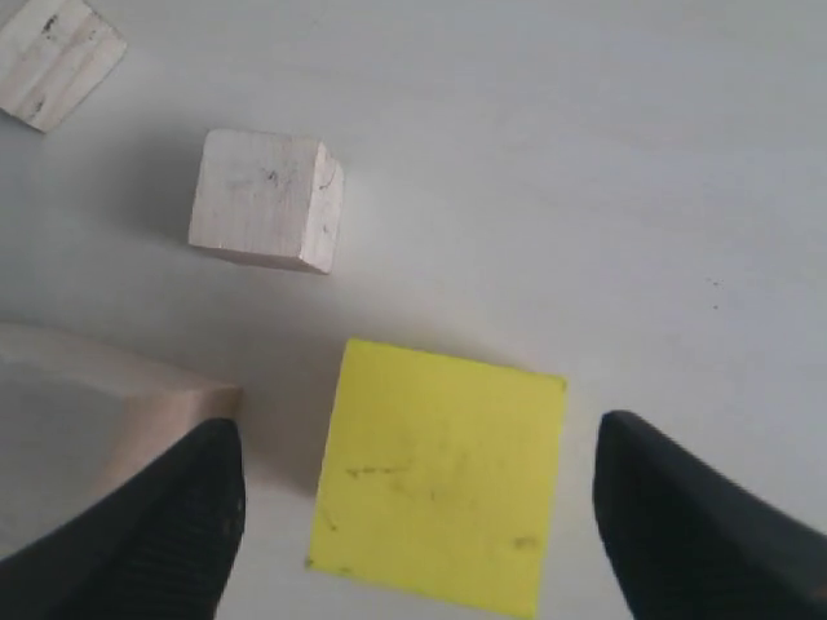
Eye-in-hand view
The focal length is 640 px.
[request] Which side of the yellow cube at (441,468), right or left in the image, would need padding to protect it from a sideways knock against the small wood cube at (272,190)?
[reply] left
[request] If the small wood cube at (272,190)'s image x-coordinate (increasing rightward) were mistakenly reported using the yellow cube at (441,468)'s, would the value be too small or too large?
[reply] too large
